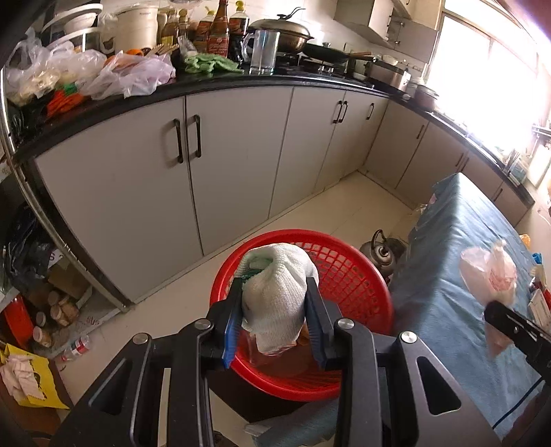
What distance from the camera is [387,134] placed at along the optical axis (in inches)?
54.33

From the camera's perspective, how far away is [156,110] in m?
0.368

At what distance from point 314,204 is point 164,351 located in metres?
1.304

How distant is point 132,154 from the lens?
39.4 centimetres

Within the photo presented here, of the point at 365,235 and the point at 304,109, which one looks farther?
the point at 365,235

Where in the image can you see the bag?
(489,275)

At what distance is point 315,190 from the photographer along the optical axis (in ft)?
4.285

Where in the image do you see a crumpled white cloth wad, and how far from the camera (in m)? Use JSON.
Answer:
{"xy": [276, 292], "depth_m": 0.091}

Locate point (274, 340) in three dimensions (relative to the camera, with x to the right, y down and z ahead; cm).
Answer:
(0.0, 5.7, 9.8)

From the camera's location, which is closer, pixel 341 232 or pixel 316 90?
pixel 316 90

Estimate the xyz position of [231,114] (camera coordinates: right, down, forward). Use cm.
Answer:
(-12.2, -32.3, 52.9)

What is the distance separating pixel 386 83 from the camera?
1.152m

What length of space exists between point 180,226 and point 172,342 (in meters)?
0.668

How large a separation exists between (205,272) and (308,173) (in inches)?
28.37

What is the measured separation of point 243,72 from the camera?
48.9cm

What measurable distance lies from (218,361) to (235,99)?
603mm

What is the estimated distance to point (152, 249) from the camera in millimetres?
632

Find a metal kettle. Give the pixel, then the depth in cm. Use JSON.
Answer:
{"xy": [379, 251], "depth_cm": 94.3}

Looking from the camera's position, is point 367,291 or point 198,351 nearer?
point 198,351

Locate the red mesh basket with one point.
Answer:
(344, 275)

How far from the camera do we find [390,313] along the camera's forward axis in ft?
0.678
